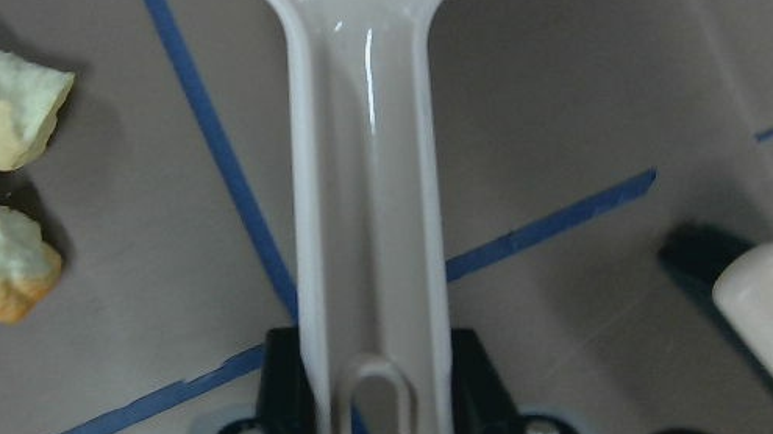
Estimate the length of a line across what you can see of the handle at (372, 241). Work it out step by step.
Real size ≈ 2.8 cm
Endpoints: (297, 246), (441, 237)
Size in pixels = √((441 − 297)² + (246 − 237)²) = 144 px
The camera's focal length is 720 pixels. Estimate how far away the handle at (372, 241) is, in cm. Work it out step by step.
Distance from the camera = focal length × real size ÷ size in pixels = 720 × 2.8 ÷ 144 = 14.0 cm
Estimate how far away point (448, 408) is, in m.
0.139
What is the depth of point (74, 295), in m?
0.336
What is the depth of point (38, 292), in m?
0.305
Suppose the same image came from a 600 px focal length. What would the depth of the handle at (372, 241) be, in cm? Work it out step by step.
Distance from the camera = focal length × real size ÷ size in pixels = 600 × 2.8 ÷ 144 = 11.7 cm
